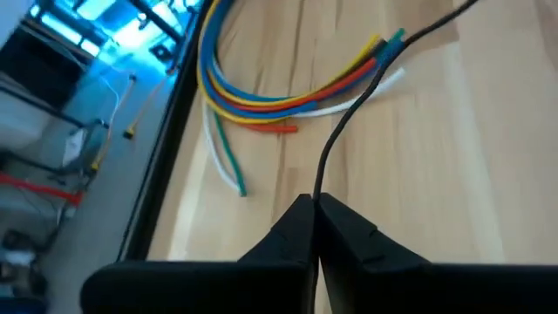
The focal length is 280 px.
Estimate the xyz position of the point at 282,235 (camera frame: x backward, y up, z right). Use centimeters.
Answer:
(-6.9, -1.9, 0.0)

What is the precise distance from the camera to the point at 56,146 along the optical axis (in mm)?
3064

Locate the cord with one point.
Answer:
(316, 194)

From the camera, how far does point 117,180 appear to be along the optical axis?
2.212 m

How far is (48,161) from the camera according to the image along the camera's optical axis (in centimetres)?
296.9

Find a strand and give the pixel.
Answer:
(344, 119)

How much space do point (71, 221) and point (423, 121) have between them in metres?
2.936

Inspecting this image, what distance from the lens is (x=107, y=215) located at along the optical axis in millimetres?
2064

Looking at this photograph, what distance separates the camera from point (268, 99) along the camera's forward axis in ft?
0.834

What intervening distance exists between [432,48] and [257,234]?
0.578 feet

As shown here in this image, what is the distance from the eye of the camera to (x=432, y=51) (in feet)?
0.616

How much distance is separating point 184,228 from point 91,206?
8.216 ft

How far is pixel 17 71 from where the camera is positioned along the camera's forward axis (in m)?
3.264

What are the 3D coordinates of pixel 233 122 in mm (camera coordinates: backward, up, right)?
(-278, 36, -47)

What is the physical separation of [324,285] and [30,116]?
171.66 inches

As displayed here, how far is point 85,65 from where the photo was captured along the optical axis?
378.9cm

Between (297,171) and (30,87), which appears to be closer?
(297,171)

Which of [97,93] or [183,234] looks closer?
[183,234]

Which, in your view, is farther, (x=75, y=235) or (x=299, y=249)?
(x=75, y=235)
